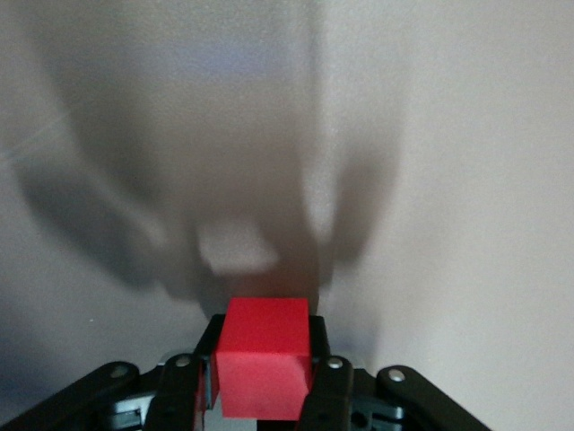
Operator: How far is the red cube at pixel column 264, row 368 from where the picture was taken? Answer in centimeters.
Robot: 12.4 cm.
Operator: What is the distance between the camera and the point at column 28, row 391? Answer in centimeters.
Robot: 18.3 cm.
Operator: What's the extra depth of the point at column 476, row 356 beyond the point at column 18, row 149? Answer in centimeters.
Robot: 6.3 cm.
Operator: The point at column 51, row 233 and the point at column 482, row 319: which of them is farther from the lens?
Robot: The point at column 482, row 319.
